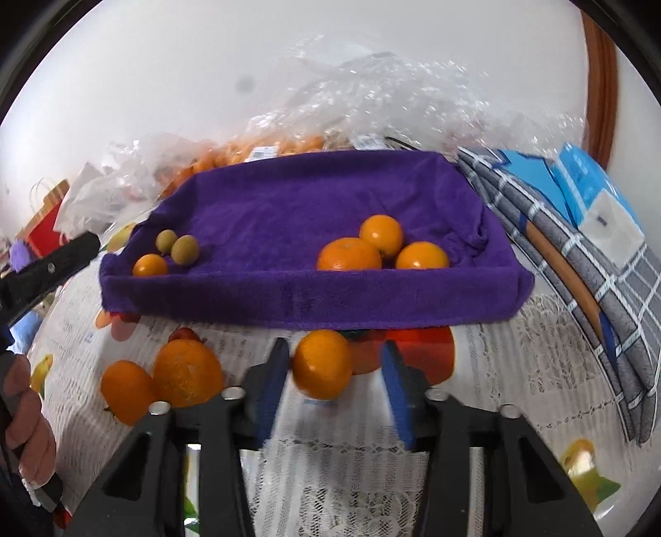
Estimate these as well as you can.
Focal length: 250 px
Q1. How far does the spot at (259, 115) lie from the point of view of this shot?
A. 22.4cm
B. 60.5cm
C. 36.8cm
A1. C.

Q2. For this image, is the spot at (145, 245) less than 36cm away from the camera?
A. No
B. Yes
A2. B.

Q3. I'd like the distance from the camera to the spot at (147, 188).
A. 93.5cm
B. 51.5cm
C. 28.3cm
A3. C.

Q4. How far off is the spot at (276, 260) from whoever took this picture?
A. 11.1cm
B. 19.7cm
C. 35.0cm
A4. B.

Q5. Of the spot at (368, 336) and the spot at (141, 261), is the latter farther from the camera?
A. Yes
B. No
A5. A.

